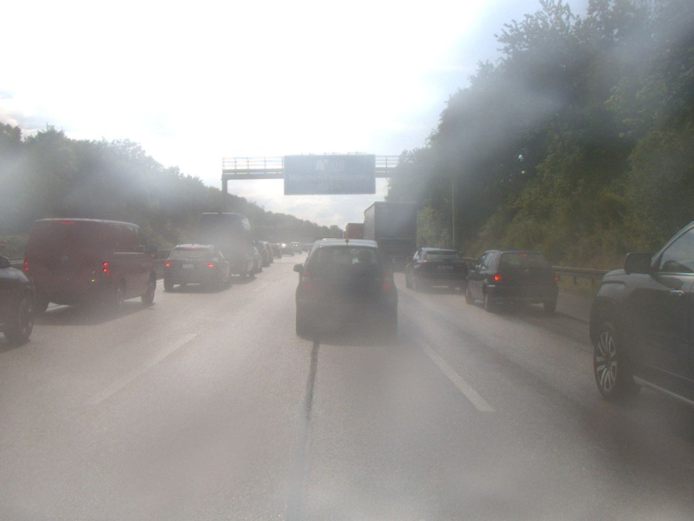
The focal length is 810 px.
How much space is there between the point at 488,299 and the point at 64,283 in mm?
9367

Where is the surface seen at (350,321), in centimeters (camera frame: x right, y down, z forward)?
(7, 96, 1339)

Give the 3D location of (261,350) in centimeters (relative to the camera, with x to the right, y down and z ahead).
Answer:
(-123, 122, 1154)

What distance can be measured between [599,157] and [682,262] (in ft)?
121

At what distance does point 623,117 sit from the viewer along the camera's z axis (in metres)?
39.8

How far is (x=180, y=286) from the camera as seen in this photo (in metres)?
25.3

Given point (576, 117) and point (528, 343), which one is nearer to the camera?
point (528, 343)

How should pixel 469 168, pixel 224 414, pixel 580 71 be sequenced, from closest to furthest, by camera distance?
pixel 224 414
pixel 580 71
pixel 469 168

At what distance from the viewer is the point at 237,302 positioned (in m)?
21.2

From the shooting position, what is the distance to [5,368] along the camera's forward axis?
978 centimetres

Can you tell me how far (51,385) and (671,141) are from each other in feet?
82.6

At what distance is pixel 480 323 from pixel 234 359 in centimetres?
661

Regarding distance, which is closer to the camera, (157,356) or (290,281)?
(157,356)

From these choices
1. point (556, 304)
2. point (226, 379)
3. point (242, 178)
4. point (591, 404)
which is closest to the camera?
point (591, 404)

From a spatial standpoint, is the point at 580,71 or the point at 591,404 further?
the point at 580,71

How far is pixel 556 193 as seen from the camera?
57114 mm

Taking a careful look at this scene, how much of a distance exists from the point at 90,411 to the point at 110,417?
274 millimetres

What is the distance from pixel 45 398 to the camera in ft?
25.9

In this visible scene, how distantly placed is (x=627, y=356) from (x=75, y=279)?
38.9ft

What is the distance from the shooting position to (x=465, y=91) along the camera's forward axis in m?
70.0

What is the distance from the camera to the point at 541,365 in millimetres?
10373

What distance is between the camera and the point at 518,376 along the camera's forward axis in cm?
948

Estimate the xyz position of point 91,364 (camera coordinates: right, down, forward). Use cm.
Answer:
(-318, 123, 1007)
